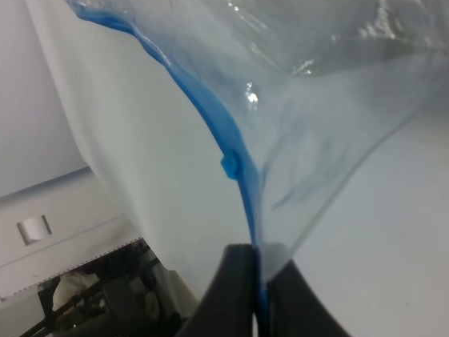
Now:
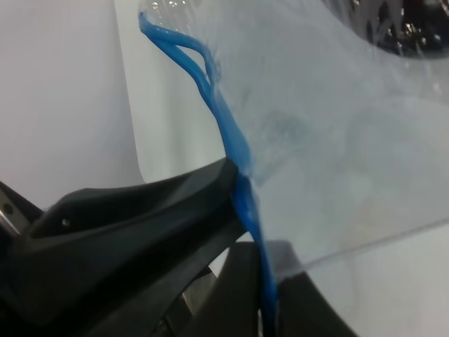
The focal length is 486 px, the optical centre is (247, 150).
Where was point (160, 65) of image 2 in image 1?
[55, 29]
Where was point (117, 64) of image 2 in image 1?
[30, 38]
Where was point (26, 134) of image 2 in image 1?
out of view
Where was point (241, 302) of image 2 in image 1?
on the gripper
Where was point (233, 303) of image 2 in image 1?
on the gripper
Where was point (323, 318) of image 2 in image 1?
on the gripper
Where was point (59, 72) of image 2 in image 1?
out of view
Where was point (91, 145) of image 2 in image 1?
[21, 129]
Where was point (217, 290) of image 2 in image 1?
on the gripper
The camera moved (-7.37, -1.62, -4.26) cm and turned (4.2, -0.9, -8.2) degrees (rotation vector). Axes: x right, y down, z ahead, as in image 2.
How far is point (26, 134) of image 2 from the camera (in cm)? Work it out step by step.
In image 1: out of view, so can't triangulate
Depth ≈ 76.0 cm
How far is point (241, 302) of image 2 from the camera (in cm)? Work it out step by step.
In image 1: it moves with the camera, so can't triangulate
Depth ≈ 8.8 cm
